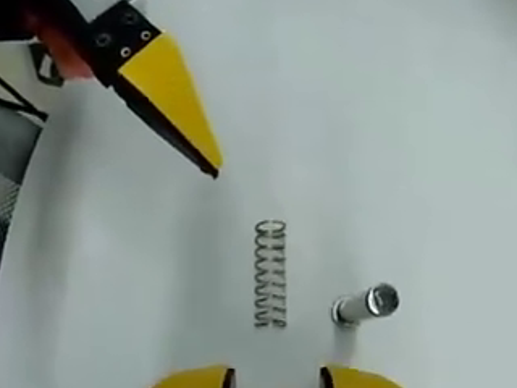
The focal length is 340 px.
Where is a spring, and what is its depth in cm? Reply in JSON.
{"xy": [269, 274], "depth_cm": 17.1}
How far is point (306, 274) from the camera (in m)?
0.173
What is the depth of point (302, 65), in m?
0.223
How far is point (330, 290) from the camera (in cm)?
16.9
